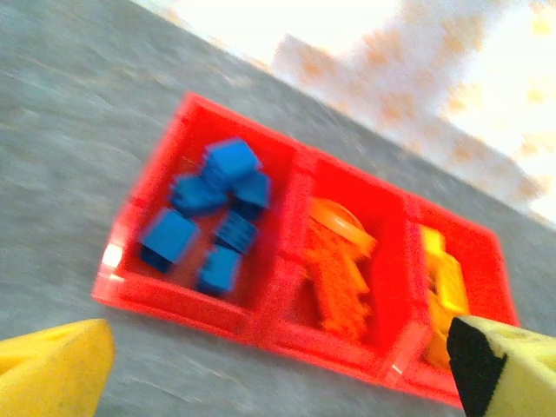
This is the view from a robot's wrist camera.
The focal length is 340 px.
Question: if the hand moves 20 centimeters straight ahead, does it still fall short of the red three-compartment plastic tray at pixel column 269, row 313
Answer: No

